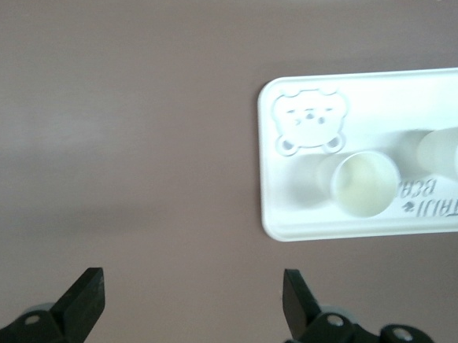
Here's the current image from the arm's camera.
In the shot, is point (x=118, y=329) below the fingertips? Yes.
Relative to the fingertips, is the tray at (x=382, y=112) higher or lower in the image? The tray at (x=382, y=112) is higher in the image.
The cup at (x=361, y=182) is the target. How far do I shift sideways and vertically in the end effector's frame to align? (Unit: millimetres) It's 215 millimetres right and 23 millimetres up.
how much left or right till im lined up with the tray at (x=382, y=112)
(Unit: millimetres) 238 millimetres right, more or less.
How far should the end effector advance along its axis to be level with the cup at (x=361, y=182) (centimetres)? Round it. That'd be 26 centimetres.
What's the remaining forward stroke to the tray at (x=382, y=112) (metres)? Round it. I'd say 0.26 metres.
